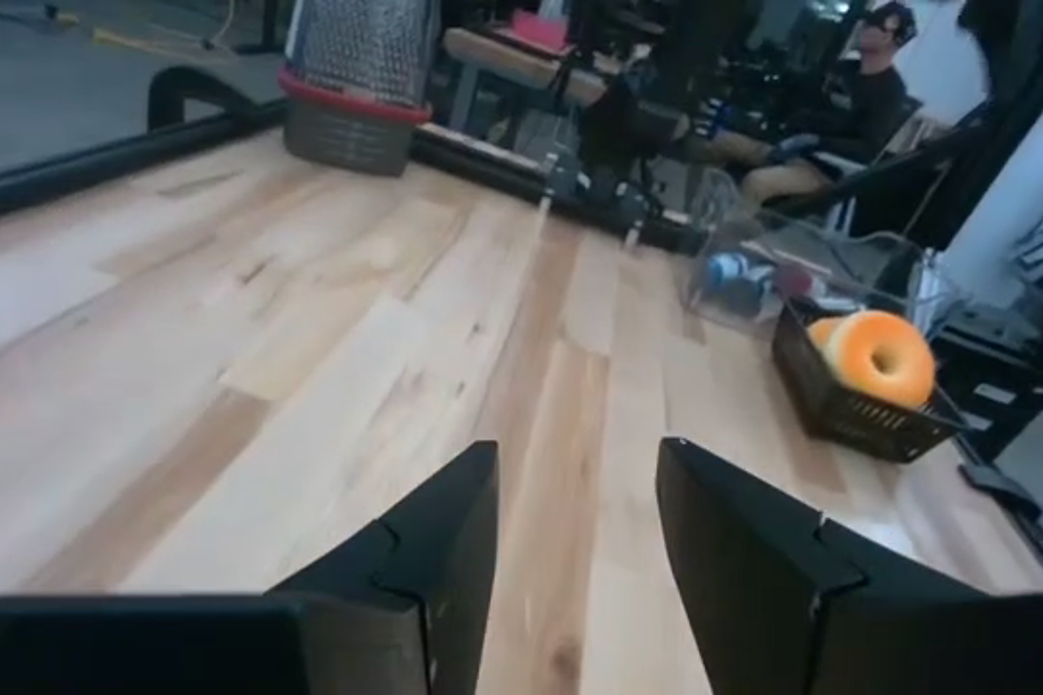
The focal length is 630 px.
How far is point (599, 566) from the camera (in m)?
0.304
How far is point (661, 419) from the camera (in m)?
0.431
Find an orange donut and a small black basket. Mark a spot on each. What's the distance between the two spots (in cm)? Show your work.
Orange donut: at (879, 356), depth ≈ 45.7 cm
Small black basket: at (887, 431), depth ≈ 46.0 cm
Difference in the image plane ≈ 5.6 cm
Depth difference = 46.0 - 45.7 = 0.3 cm
Total distance = √(difference in the image plane² + depth difference²) = √(5.6² + 0.3²) = 5.6 cm
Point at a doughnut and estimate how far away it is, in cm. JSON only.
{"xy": [823, 327], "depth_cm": 50.5}
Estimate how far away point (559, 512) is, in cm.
32.7
